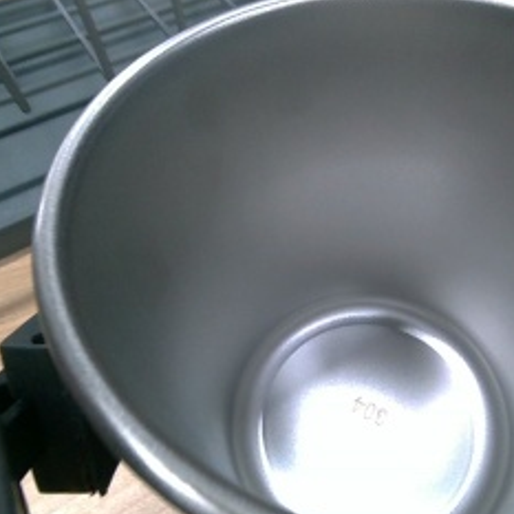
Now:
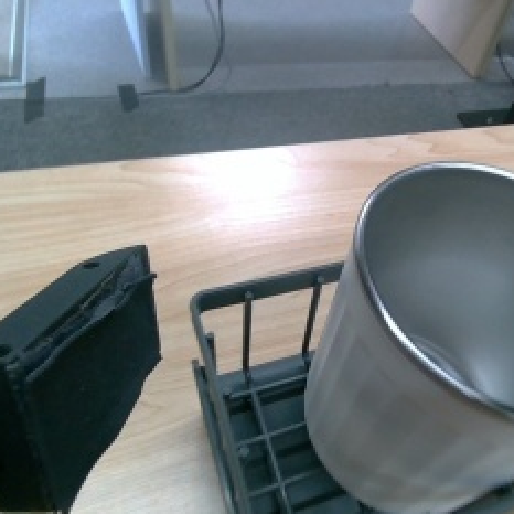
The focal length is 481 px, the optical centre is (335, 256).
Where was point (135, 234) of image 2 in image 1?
out of view
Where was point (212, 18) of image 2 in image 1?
out of view
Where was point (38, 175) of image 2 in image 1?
out of view
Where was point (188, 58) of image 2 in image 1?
out of view
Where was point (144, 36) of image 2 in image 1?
out of view
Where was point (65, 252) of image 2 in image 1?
out of view
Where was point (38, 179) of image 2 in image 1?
out of view
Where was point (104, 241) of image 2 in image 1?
out of view
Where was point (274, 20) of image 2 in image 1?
out of view
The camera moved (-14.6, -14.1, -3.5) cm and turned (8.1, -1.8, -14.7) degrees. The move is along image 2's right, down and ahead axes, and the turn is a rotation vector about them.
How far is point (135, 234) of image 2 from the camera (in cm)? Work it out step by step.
Match in image 1: out of view, so can't triangulate
Estimated depth: about 30.8 cm
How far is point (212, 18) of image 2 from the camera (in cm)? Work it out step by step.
Match in image 1: out of view, so can't triangulate
Estimated depth: about 167.1 cm
